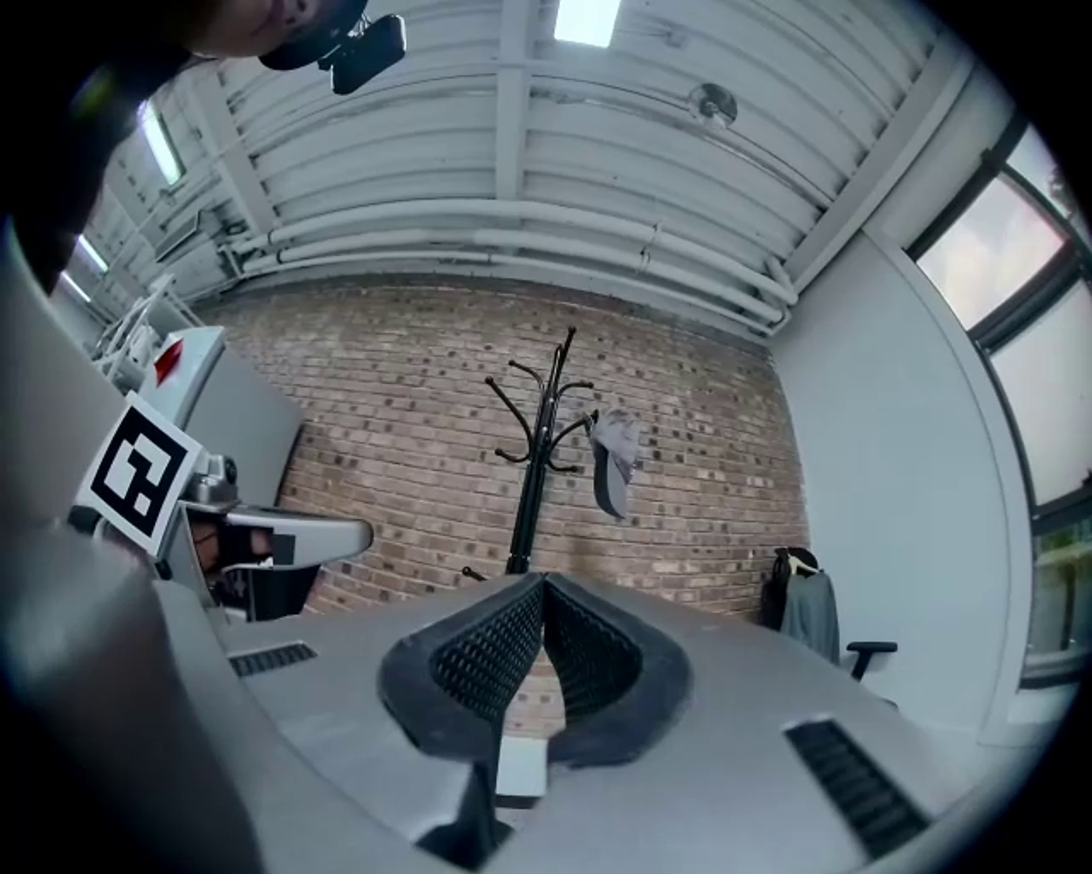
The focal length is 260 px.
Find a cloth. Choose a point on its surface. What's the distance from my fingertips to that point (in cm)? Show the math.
Where the fingertips would meet: pixel (530, 563), depth ≈ 10.7 cm
Cloth: pixel (616, 436), depth ≈ 55.7 cm
Forward = object depth - fingertip depth = 55.7 - 10.7 = 45.0 cm
Right of the fingertips ≈ 16.2 cm
Down from the fingertips ≈ -6.7 cm
Straight-line distance = √(forward² + right² + down²) = √(45.0² + 16.2² + (-6.7)²) = 48.3 cm
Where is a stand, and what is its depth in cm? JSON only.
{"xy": [540, 441], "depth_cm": 70.5}
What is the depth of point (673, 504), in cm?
101.8
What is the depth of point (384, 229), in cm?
114.7
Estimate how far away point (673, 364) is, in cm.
129.0
